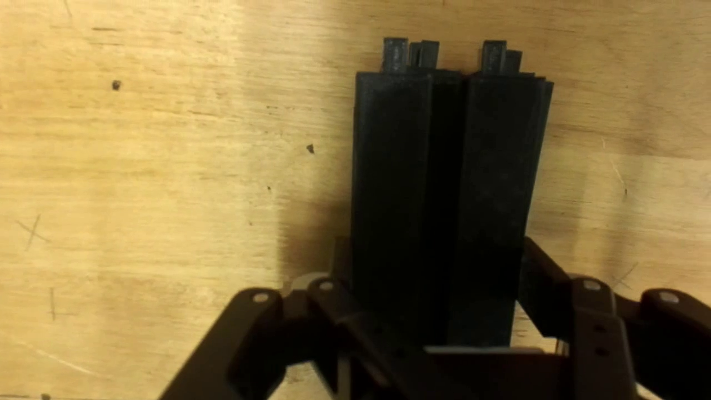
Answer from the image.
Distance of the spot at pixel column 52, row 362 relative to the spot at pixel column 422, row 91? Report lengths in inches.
9.1
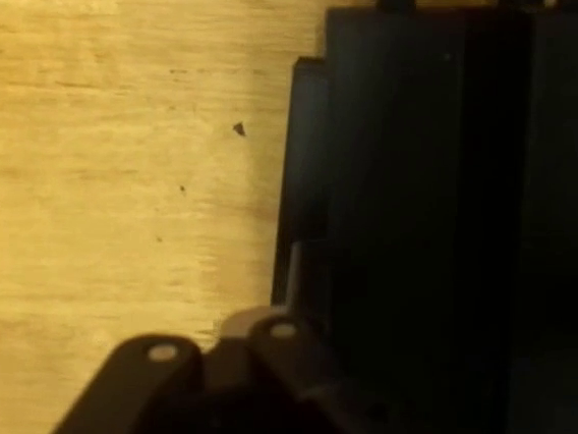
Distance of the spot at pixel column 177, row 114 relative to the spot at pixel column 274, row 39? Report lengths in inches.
1.6
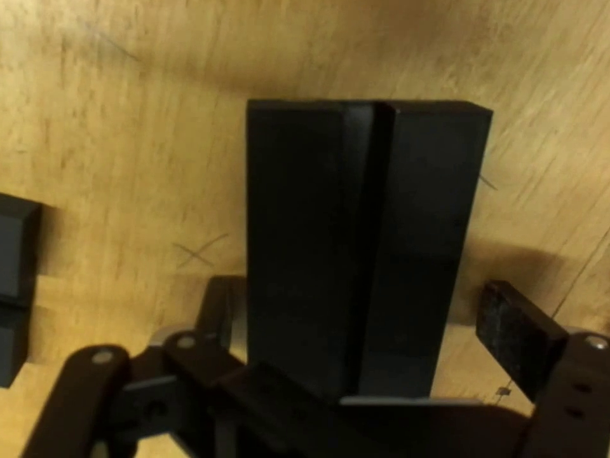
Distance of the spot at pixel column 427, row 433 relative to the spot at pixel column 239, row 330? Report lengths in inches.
3.5
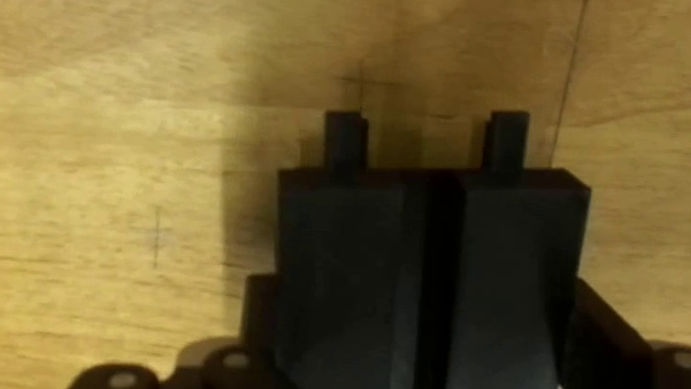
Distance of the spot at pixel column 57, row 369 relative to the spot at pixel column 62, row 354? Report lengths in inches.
0.2
